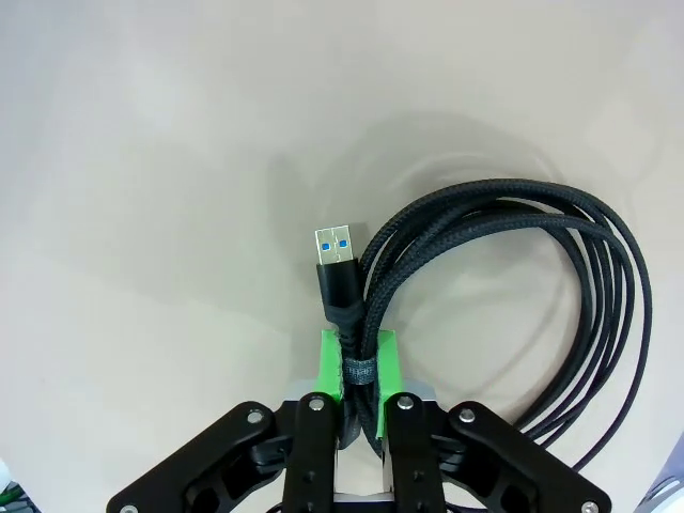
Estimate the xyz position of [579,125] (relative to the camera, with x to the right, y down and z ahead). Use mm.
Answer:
(102, -60, 136)

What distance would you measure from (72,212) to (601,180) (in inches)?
9.30

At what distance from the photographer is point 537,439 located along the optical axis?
19.1cm

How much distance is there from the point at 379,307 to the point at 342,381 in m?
0.030

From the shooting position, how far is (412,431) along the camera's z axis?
0.091m

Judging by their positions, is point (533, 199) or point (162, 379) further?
point (162, 379)

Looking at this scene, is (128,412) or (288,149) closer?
(288,149)

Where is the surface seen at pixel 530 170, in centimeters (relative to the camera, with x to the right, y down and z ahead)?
(7.7, -3.8, 14.2)

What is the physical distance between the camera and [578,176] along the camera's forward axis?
14.4 centimetres

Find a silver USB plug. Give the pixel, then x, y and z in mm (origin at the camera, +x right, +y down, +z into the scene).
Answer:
(337, 248), at (-2, -5, 127)

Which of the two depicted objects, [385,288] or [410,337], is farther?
[410,337]

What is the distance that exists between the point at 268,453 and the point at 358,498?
31 millimetres

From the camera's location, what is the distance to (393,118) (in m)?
0.134

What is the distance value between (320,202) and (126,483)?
8.66 inches

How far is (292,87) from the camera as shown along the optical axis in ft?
0.419

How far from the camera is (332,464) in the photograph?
81 mm

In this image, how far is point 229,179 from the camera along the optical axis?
0.452 ft

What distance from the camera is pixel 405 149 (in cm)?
13.8
